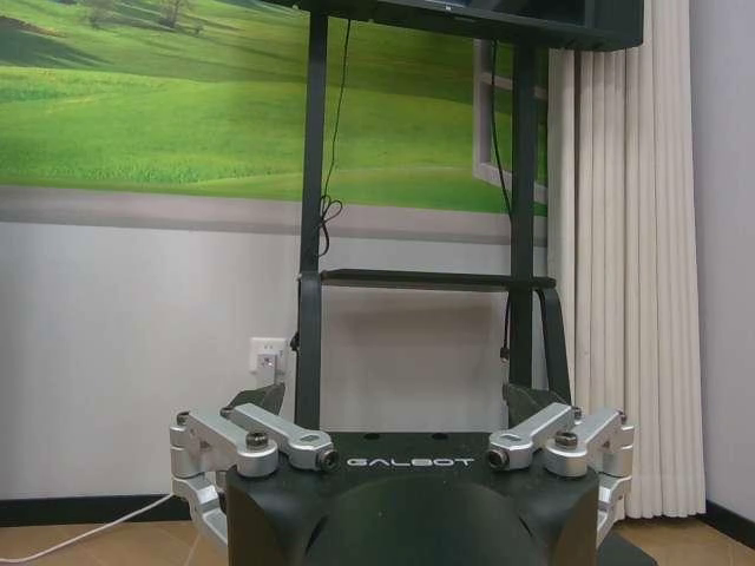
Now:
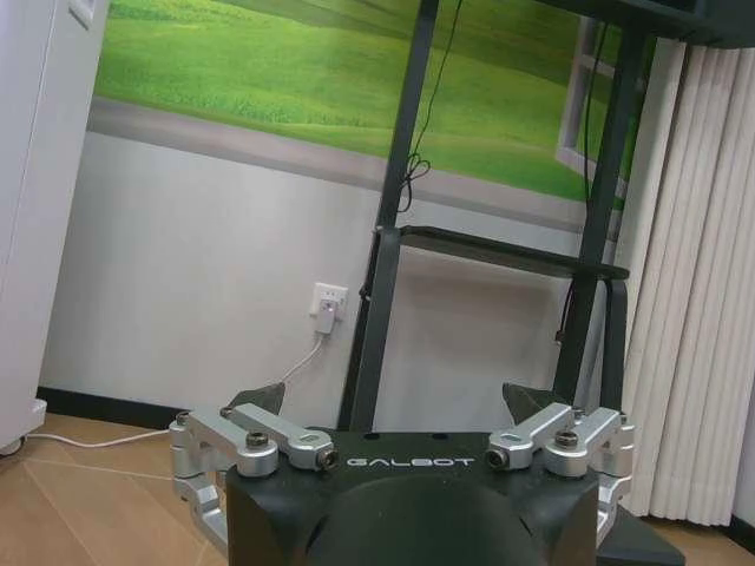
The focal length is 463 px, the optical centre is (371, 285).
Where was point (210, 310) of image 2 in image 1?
[144, 385]
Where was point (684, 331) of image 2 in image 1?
[626, 326]
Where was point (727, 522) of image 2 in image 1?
[703, 510]
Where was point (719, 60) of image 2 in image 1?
[606, 62]
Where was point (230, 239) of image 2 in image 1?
[155, 308]
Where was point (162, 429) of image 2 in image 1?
[110, 522]
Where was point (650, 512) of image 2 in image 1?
[627, 514]
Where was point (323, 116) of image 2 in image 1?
[233, 169]
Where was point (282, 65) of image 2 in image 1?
[183, 125]
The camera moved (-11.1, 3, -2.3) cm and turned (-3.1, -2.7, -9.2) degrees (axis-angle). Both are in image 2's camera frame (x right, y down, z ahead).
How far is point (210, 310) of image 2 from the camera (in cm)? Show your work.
Same point in image 1: (144, 385)
Lens distortion: small
With the camera's turn undone = (144, 385) rotated by (3.1, 2.7, 9.2) degrees = (161, 323)
Disparity in x = 161 - 210 = -49 px
Pixels from centre = 161 - 371 = -210 px
Depth = (focal length * move right - pixels from centre * move ahead) / disparity = (463 * (-11.1) - (-210) * (-2.3)) / (-49) = (-5139.3 - 483) / (-49) = -5622.3 / (-49) = 114.7 cm
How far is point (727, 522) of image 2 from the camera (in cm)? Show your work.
Same point in image 1: (703, 510)
Lens distortion: small
With the camera's turn undone = (703, 510) rotated by (3.1, 2.7, 9.2) degrees = (688, 538)
Disparity in x = 688 - 727 = -39 px
Pixels from centre = 688 - 371 = 317 px
Depth = (focal length * move right - pixels from centre * move ahead) / disparity = (463 * (-11.1) - 317 * (-2.3)) / (-39) = (-5139.3 - (-729.1)) / (-39) = -4410.2 / (-39) = 113.1 cm
